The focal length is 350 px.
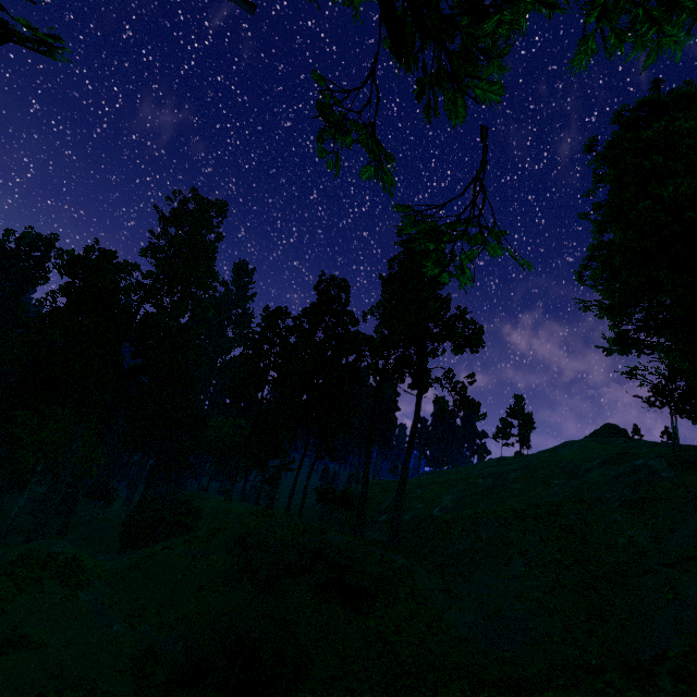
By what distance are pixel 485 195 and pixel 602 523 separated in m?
33.7

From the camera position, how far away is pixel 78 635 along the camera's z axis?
67.1 feet

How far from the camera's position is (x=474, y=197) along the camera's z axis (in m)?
2.34

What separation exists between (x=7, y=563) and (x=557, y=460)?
57.5 metres

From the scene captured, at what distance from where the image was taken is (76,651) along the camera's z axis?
19.3 m

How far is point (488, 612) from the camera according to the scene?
20.9m

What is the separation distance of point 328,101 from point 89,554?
190ft

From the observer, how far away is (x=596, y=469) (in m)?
36.9

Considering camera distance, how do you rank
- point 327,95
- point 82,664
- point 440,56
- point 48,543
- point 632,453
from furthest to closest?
point 632,453, point 48,543, point 82,664, point 327,95, point 440,56

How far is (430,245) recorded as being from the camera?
2.92 meters

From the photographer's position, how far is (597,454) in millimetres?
43062

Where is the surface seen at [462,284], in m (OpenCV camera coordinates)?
(0.85, -0.48, 2.60)

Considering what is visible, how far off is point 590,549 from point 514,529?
595cm

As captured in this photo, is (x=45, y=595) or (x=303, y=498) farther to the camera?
(x=303, y=498)

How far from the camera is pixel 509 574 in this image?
23672 mm

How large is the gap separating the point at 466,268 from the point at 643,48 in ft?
4.46

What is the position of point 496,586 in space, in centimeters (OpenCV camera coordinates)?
(971, 1565, 2292)

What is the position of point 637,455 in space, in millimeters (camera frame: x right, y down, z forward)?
(32099, 11908, 38688)

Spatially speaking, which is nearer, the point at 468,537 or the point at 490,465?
the point at 468,537

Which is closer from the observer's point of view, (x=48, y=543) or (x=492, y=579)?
(x=492, y=579)

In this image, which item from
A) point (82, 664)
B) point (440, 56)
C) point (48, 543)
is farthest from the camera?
point (48, 543)

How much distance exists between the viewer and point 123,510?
67.9m

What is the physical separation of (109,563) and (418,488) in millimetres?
34772
